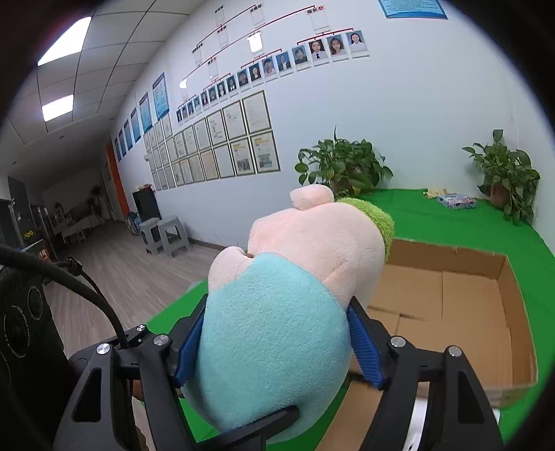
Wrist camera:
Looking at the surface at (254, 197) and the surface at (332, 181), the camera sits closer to the surface at (332, 181).
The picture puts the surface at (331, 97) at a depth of 3 ft.
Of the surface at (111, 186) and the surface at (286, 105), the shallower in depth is the surface at (286, 105).
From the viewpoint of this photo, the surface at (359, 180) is 3 ft away.
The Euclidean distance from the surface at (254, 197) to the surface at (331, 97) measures 3 ft.
